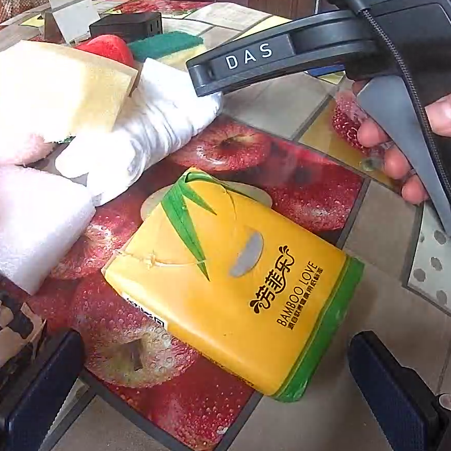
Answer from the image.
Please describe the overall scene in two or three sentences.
A yellow and green package lies on a surface covered with a pattern of red apples and tile-like squares. To the left are a bundle of white fabric and several pale, sponge-like pieces. At the upper right, a hand holds a black and grey device bearing the letters "DAS".
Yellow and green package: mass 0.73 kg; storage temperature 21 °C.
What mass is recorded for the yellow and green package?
0.73 kg
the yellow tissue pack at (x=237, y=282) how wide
roughly 7.1 cm
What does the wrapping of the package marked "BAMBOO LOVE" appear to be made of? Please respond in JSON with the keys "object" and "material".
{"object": "package marked BAMBOO LOVE", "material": "plastic film"}
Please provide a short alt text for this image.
A yellow and green package rests on an apple-patterned surface beside white fabric and a hand-held black device.
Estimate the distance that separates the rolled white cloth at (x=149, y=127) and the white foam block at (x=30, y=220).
roughly 7.1 cm
